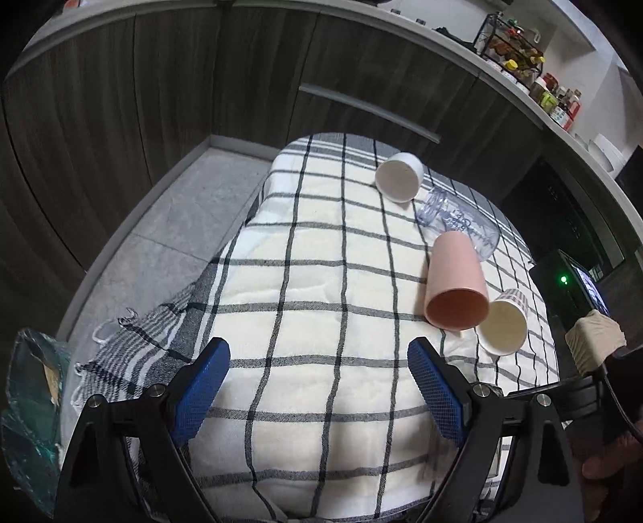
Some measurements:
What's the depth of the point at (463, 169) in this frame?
In camera coordinates, the point at (463, 169) has a depth of 34.3 in.
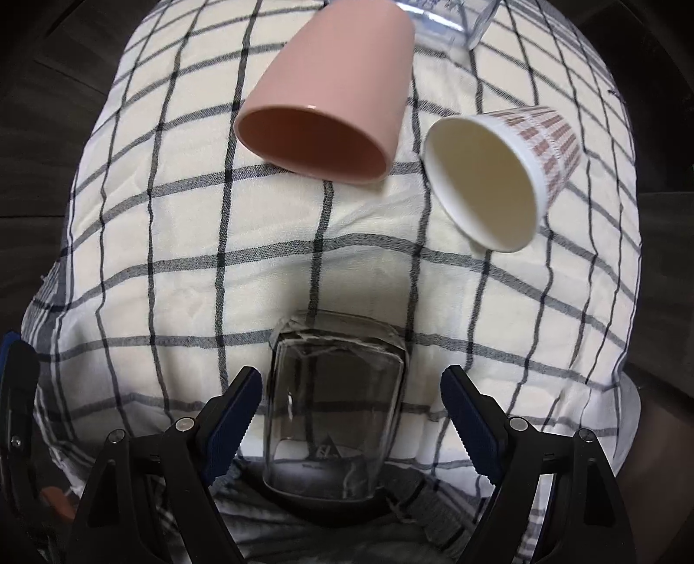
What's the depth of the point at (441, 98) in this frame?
In camera coordinates, the point at (441, 98) has a depth of 5.3 in.
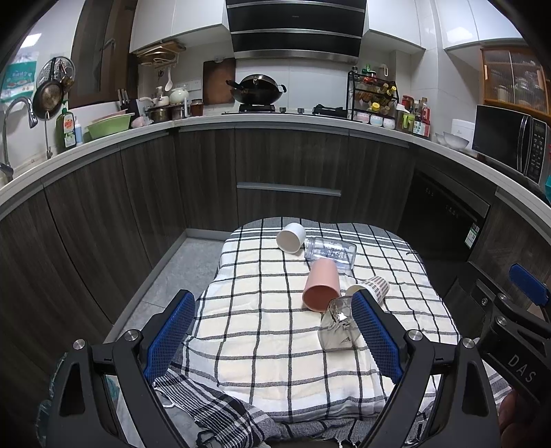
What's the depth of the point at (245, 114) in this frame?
In camera coordinates, the point at (245, 114) has a depth of 37.3 in.
